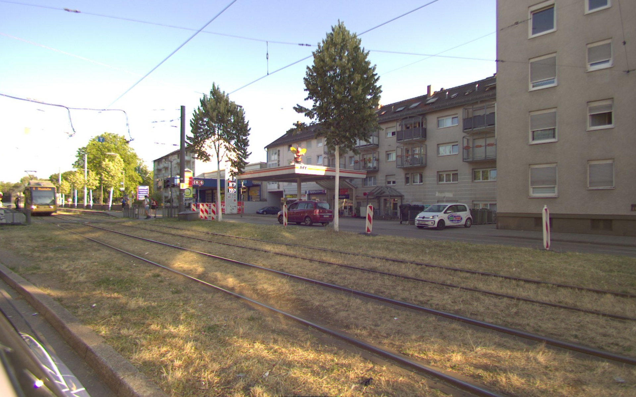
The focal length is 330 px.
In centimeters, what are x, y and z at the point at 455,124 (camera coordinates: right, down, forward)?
(1508, -749, 3501)

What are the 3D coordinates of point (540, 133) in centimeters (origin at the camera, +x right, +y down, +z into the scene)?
(1166, -321, 1698)

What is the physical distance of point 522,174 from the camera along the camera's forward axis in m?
17.4

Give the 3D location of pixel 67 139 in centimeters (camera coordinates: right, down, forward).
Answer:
(-1576, -365, 2122)

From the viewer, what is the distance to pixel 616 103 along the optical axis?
48.5 feet

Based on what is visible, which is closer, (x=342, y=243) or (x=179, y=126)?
(x=342, y=243)

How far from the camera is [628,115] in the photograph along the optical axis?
1454 cm

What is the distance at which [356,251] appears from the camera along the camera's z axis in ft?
31.1

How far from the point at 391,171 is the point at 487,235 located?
25282 millimetres

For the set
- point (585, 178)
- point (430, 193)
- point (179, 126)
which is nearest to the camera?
point (585, 178)

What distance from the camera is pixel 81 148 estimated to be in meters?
75.9

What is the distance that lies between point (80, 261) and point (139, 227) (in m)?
12.4

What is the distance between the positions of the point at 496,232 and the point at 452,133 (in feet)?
68.3

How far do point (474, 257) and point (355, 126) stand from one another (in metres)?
6.52

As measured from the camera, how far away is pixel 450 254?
8610 millimetres

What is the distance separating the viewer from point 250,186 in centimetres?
5953

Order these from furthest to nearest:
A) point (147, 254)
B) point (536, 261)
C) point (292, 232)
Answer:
point (292, 232), point (147, 254), point (536, 261)

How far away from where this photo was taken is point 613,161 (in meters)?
14.9

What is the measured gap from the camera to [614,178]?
14.9m

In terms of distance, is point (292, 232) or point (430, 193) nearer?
point (292, 232)

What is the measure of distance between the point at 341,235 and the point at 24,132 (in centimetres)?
1954

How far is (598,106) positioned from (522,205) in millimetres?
5447

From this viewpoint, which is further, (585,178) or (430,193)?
(430,193)
